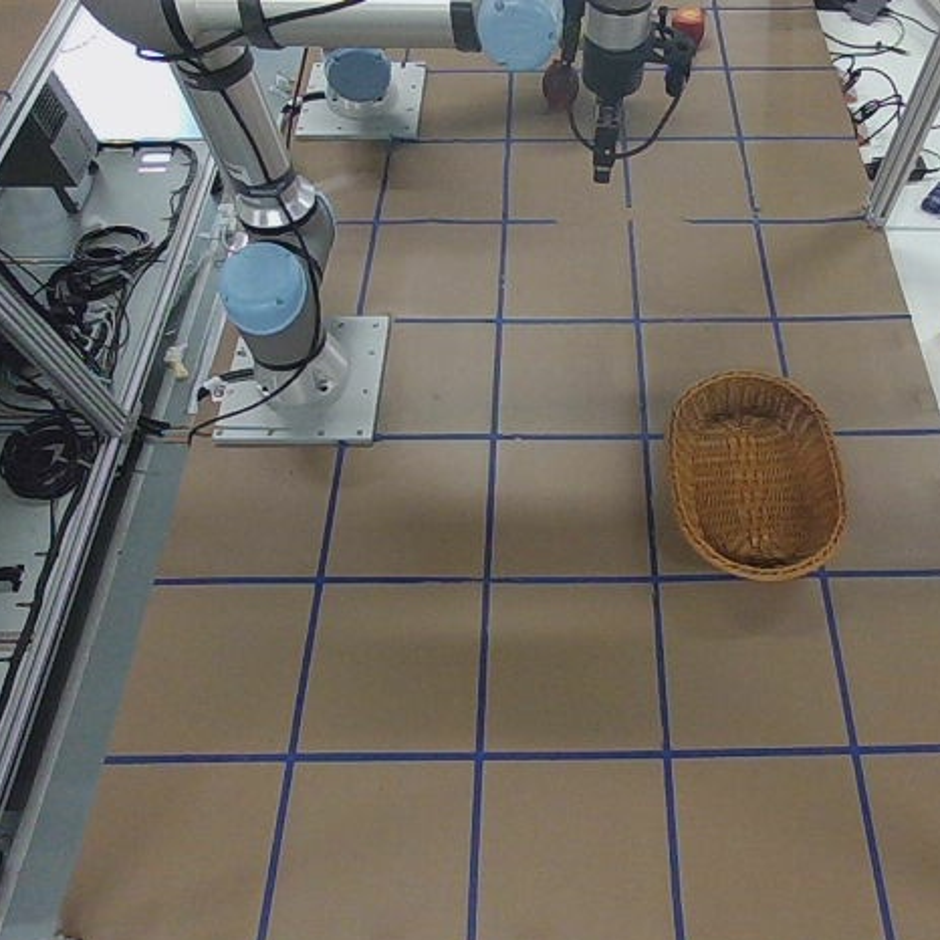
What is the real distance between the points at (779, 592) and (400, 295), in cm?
81.9
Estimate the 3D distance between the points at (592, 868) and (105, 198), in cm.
256.9
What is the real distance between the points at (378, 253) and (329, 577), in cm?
64.5
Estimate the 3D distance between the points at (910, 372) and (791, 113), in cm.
69.4
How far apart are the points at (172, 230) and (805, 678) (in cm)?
229.3
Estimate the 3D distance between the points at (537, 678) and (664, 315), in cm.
66.7
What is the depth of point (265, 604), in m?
1.050
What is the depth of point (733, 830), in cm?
89.9
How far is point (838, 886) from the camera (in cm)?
86.9
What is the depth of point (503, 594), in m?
1.053
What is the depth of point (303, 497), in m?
1.132
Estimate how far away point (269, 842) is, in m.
0.897
